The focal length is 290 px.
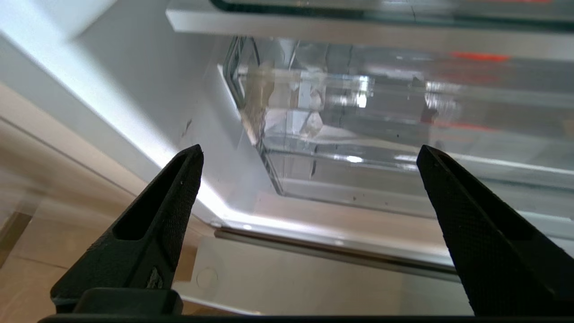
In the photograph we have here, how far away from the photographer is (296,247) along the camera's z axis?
0.886 ft

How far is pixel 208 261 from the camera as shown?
0.270 m

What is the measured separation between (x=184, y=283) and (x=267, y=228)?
3.58 inches

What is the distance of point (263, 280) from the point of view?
0.855ft

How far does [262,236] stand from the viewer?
275mm

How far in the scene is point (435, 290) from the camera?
24.7 cm

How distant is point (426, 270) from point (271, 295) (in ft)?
0.457

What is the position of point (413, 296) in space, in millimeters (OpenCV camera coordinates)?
(108, 116, 247)

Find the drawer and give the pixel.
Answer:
(358, 148)

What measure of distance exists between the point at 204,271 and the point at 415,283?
189 mm

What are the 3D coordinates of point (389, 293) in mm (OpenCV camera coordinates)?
(88, 114, 249)

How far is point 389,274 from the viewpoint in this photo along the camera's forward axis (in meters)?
0.256

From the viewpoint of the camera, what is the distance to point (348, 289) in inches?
9.97

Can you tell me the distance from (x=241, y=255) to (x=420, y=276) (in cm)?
16.1

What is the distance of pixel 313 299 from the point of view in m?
0.252
